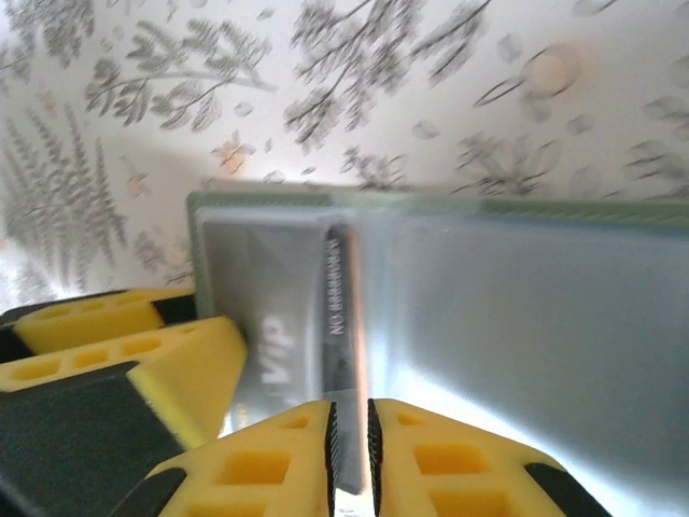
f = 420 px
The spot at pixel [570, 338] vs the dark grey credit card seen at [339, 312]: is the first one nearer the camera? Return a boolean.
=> true
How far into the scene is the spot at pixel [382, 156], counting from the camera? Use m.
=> Close to 0.107m.
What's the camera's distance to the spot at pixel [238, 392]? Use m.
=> Its depth is about 0.150m.
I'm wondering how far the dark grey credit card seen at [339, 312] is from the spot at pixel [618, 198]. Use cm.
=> Straight line: 7.0cm.
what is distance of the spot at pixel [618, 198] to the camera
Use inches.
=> The spot at pixel [618, 198] sits about 3.2in away.
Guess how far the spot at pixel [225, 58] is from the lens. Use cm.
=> The spot at pixel [225, 58] sits about 12.9cm away.
